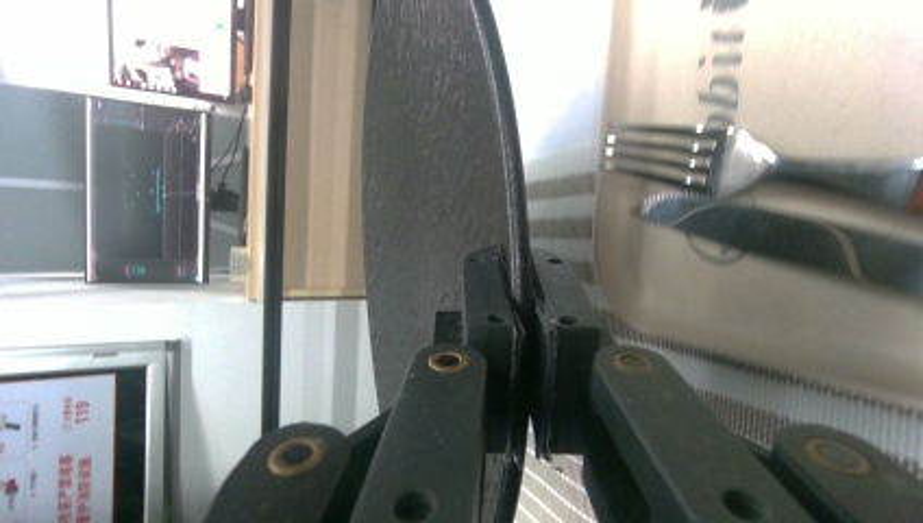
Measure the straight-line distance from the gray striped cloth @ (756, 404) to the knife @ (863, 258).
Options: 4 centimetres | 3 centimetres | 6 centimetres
6 centimetres
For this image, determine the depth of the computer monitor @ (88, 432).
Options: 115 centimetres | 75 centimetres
115 centimetres
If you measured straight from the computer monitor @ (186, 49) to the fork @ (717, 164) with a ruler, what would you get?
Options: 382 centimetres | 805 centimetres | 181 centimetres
181 centimetres
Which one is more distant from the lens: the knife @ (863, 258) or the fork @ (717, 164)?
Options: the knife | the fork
the fork
